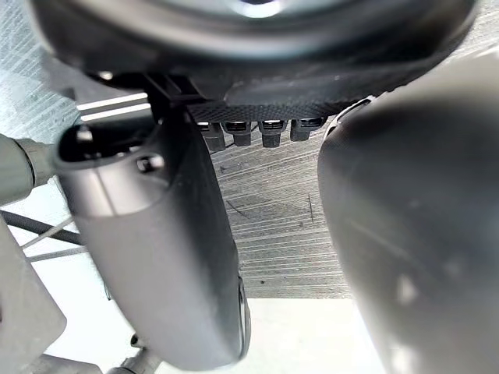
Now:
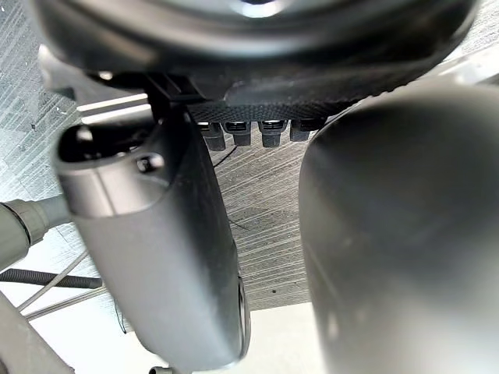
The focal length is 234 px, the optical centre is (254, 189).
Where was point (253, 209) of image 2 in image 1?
[256, 197]
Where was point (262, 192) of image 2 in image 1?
[268, 181]
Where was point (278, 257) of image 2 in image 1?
[272, 249]
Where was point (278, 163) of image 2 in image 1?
[289, 155]
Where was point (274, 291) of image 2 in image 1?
[262, 282]
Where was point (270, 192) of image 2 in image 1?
[276, 183]
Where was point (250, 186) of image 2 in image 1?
[257, 174]
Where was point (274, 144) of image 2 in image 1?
on the gripper
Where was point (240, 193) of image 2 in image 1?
[246, 179]
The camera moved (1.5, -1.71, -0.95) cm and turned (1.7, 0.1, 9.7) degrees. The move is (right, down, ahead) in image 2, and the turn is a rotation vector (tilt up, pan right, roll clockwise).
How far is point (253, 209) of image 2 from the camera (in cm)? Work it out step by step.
Same point in image 1: (256, 197)
Lens distortion: small
Corrected for the turn = (256, 197) rotated by (-1.7, -0.1, -9.7) degrees = (258, 204)
Parallax in x = 258 − 253 = 5 px, too small to triangulate
Depth ≈ 77.9 cm
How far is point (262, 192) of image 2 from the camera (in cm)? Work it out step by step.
Same point in image 1: (268, 181)
Lens distortion: small
Corrected for the turn = (268, 181) rotated by (-1.7, -0.1, -9.7) degrees = (267, 186)
Parallax in y = 186 − 192 = -6 px, too small to triangulate
Depth ≈ 74.6 cm
